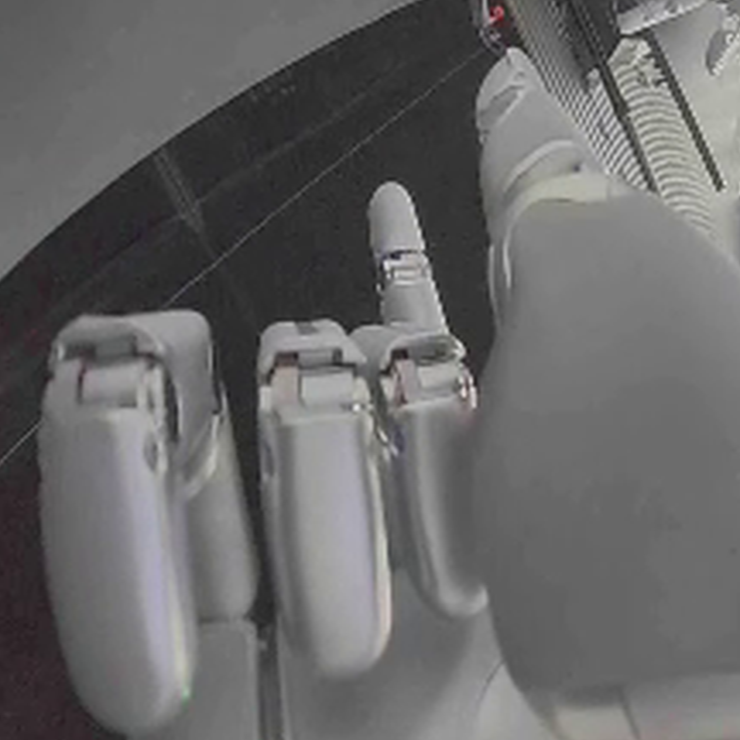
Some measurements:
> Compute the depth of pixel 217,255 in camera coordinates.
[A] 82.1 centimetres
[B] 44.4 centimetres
A
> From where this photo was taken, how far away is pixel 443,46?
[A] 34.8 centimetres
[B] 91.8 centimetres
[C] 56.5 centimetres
B
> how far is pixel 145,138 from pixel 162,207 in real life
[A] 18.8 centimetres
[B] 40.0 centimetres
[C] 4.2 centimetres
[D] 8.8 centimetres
B
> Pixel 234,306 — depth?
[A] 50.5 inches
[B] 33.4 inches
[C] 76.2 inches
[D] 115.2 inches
B
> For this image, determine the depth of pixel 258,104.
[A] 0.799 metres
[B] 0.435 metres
A
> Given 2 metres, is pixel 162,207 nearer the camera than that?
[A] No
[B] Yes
B
